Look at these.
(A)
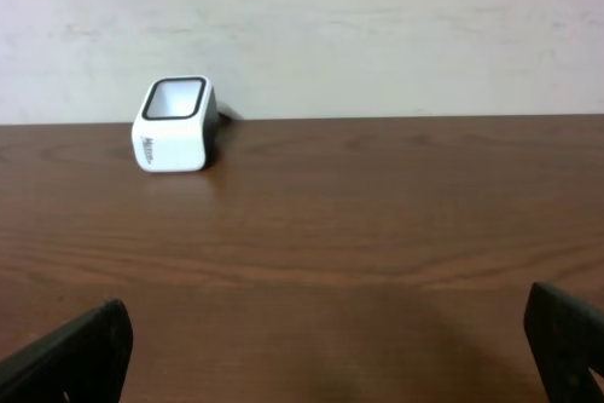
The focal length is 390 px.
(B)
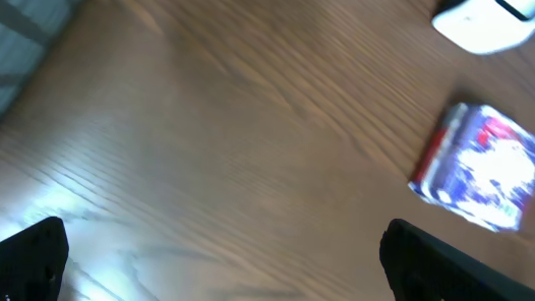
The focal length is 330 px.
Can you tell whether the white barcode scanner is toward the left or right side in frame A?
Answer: left
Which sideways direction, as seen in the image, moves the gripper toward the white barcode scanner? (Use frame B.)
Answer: right
